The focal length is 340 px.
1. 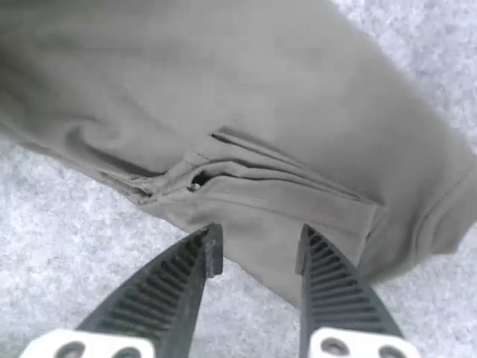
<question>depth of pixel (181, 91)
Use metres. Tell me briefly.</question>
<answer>The camera is 0.177 m from pixel (181, 91).</answer>
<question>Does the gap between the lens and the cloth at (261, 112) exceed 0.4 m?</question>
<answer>no</answer>
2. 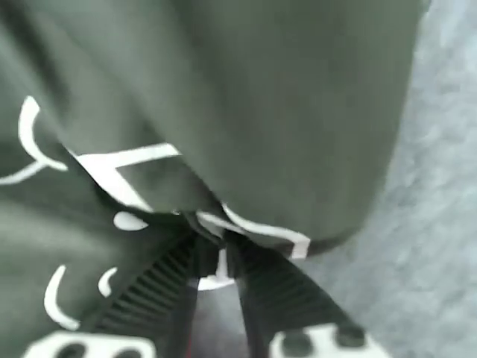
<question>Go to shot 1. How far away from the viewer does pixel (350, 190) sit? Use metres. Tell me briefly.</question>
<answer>Pixel (350, 190) sits about 0.199 m away.</answer>
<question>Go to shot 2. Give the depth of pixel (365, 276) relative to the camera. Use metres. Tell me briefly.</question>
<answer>About 0.131 m from the camera.</answer>
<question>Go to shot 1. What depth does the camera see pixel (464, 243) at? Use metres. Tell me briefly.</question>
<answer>It's 0.219 m away.</answer>
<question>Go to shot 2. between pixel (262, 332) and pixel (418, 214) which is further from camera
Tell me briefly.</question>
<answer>Probably pixel (418, 214).</answer>
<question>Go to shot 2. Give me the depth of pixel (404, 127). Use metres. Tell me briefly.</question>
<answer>Somewhere near 0.123 m.</answer>
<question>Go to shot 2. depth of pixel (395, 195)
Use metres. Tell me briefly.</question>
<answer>It's roughly 0.127 m from the lens.</answer>
